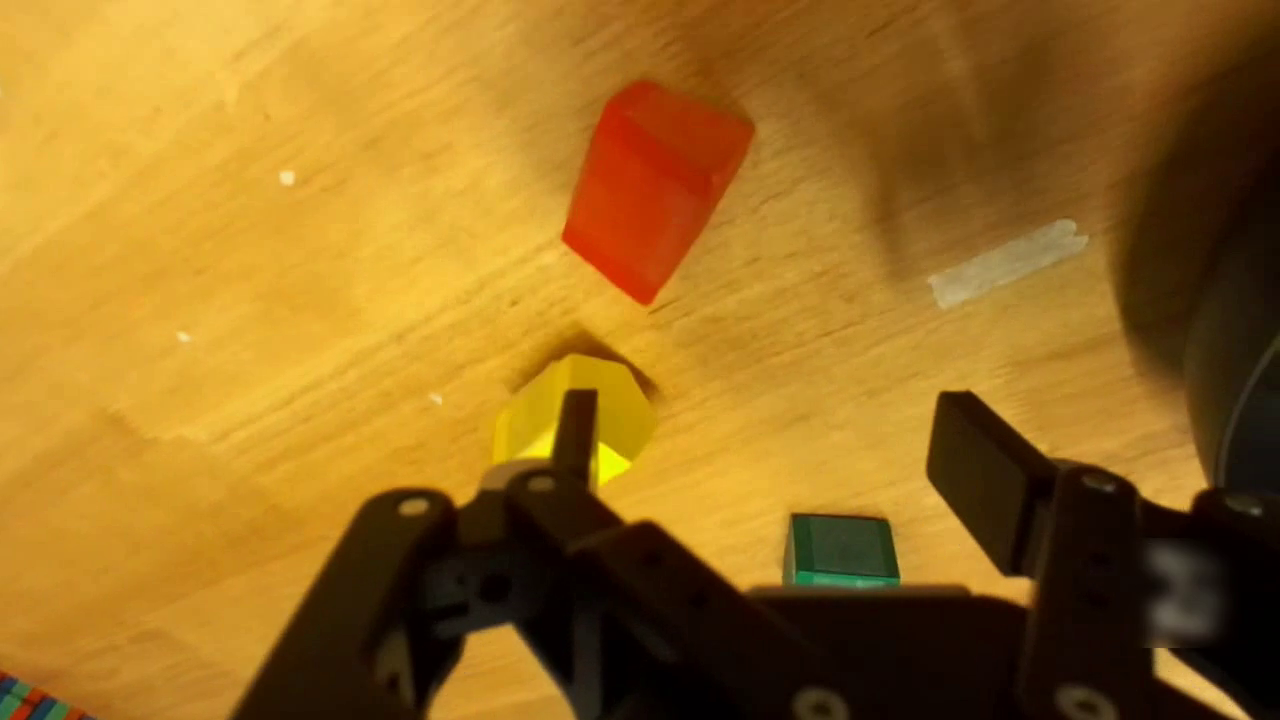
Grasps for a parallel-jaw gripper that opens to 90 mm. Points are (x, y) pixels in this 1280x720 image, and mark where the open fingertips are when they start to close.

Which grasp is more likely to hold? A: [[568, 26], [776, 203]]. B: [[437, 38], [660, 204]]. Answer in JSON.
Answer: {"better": "A", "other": "finger_hits_object"}

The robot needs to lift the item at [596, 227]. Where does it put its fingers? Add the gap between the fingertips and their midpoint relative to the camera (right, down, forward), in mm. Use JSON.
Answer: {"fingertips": [[539, 153], [747, 194]], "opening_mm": 56, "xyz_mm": [0, -50, 193]}

